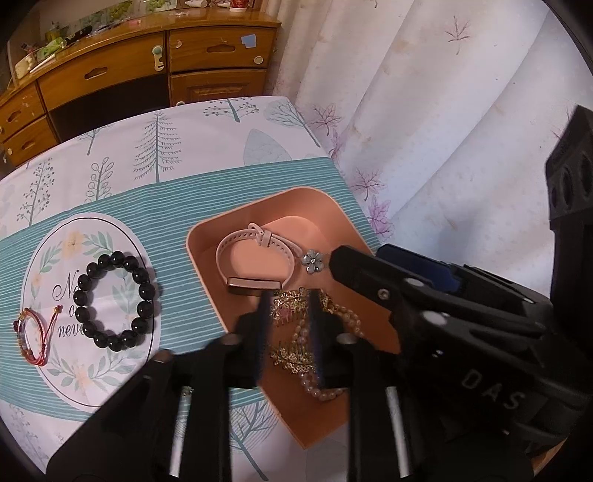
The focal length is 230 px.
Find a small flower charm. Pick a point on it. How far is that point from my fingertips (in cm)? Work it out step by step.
Where the fingertips would meet: pixel (290, 292), depth: about 13.1 cm
Small flower charm: pixel (311, 260), depth: about 20.1 cm
Ahead = object depth - fingertip depth = 20.1 - 13.1 = 7.0 cm
Right of the fingertips: about 1.9 cm
Down from the fingertips: about -1.1 cm
Distance = sqrt(ahead^2 + right^2 + down^2) = sqrt(7.0^2 + 1.9^2 + (-1.1)^2) = 7.3 cm
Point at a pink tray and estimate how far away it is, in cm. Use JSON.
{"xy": [303, 215], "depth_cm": 23.1}
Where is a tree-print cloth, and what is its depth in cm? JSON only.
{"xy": [161, 171], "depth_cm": 22.4}
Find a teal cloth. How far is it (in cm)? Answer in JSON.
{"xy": [161, 213], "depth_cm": 20.2}
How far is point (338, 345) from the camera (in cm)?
7.7
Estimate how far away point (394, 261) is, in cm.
13.1
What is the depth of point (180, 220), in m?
0.204
